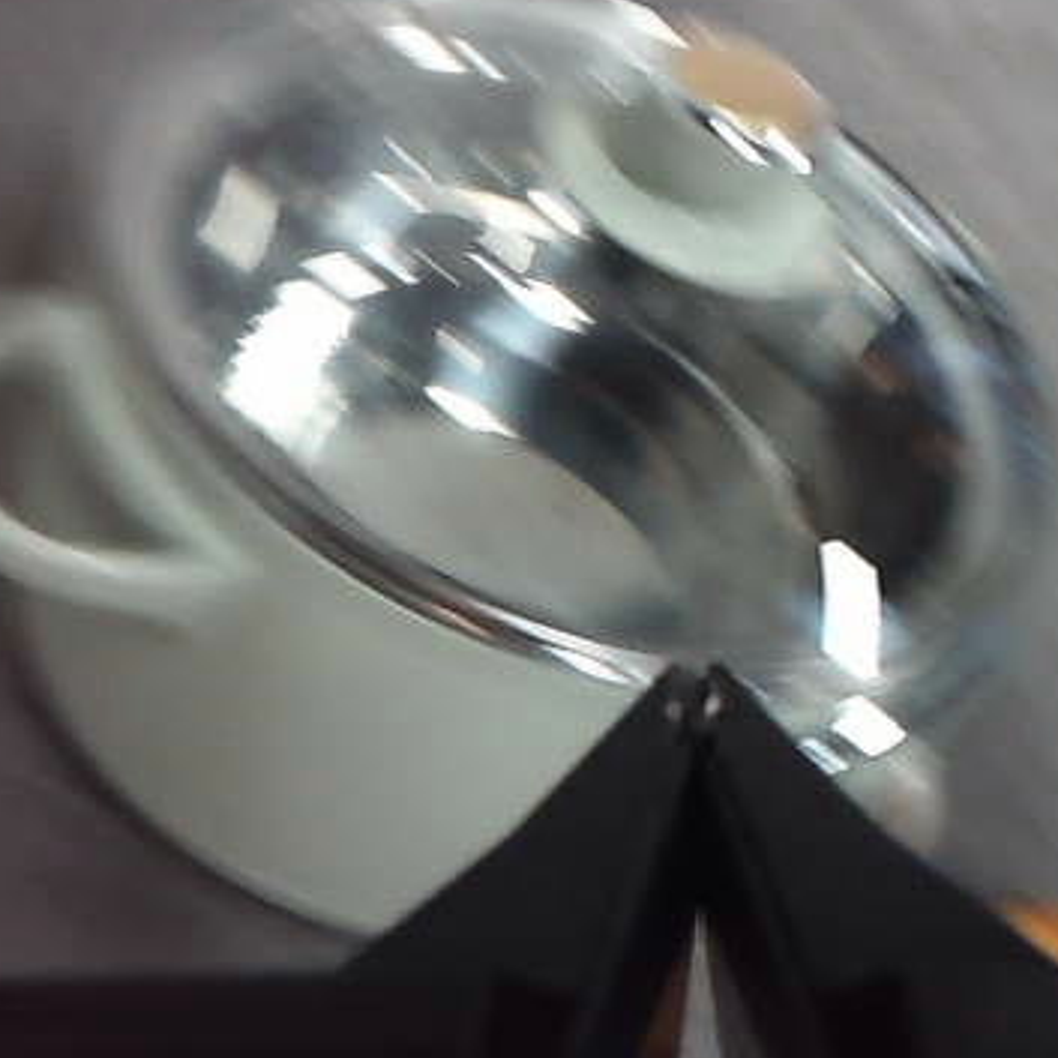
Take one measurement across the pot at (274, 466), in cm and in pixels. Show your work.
Physical size ≈ 21.4 cm
Opposite edges: (198, 856), (830, 111)
Apparent size = √((830 - 198)² + (856 - 111)²) = 977 px
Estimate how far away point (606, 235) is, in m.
0.279
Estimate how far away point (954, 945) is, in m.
0.081
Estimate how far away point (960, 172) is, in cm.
73.3
